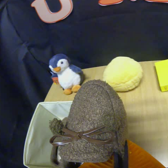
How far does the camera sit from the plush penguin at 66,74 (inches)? 21.8 inches
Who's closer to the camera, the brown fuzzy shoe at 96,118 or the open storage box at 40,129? the brown fuzzy shoe
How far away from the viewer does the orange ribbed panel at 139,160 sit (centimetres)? 7.3 centimetres
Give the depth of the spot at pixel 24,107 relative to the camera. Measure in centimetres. 93.2 centimetres
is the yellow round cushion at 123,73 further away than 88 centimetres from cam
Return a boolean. false
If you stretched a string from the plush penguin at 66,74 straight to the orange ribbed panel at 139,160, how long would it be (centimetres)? 51.6 centimetres
